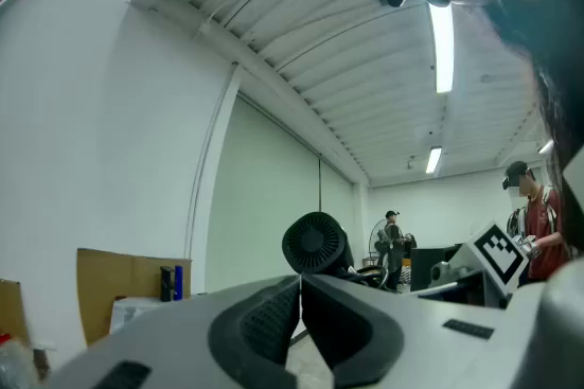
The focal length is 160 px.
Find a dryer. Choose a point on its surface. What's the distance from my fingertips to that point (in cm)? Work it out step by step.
Where the fingertips would meet: at (310, 271), depth ≈ 11.0 cm
Dryer: at (317, 244), depth ≈ 16.1 cm
Forward = object depth - fingertip depth = 16.1 - 11.0 = 5.1 cm
Right of the fingertips ≈ 1.1 cm
Down from the fingertips ≈ -0.5 cm
Total distance = √(forward² + right² + down²) = √(5.1² + 1.1² + (-0.5)²) = 5.2 cm
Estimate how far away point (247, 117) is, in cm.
149.9
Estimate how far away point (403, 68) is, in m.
1.282
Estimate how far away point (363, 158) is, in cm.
334.0
